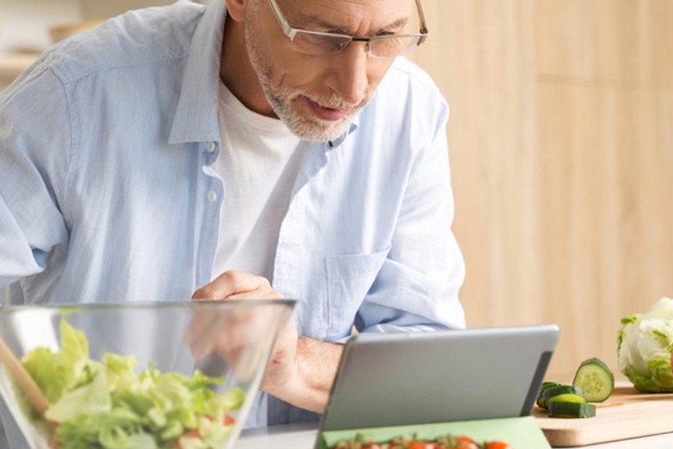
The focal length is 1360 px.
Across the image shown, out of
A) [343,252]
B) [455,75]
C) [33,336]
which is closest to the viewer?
[33,336]

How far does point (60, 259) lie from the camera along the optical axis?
5.89 feet

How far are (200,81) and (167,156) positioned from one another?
0.36ft

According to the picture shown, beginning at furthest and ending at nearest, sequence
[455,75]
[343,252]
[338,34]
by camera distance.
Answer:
[455,75], [343,252], [338,34]

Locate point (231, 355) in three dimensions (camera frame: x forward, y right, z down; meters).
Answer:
(1.13, -0.09, 0.11)

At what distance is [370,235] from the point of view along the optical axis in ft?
6.29

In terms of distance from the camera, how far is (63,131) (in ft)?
5.69

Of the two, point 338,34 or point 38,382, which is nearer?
point 38,382

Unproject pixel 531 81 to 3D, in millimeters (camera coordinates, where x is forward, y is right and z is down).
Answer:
(3665, 524, -383)

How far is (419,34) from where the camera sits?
1.65 meters

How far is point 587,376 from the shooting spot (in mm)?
1732

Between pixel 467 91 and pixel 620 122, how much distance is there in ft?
2.09

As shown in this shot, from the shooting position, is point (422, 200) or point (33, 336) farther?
point (422, 200)

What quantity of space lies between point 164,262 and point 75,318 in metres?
0.72

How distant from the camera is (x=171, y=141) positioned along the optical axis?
178 cm

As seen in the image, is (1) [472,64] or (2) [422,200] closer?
(2) [422,200]

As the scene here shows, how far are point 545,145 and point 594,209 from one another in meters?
0.27

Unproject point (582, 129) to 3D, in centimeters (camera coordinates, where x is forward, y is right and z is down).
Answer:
(382, 68, -26)

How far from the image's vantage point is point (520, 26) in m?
3.63

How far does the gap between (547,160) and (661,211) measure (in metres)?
0.51

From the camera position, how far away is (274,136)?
187 cm

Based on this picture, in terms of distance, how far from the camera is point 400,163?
1948 millimetres

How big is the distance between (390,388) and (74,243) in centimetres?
64
